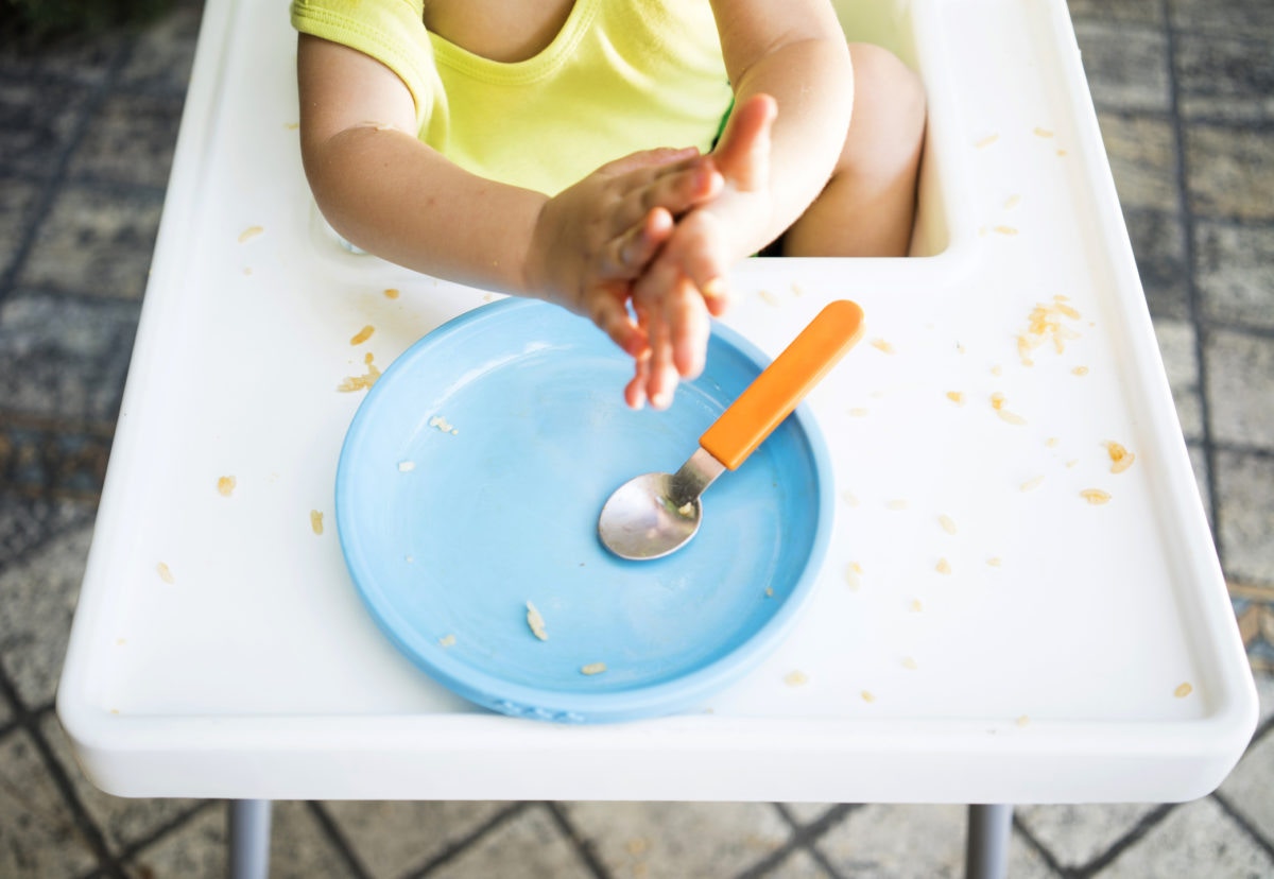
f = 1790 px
(1) How wide is the blue plate at [531, 505], so I know how far to open the claw? Tell me briefly.
Solution: I'd say 7.7 inches.
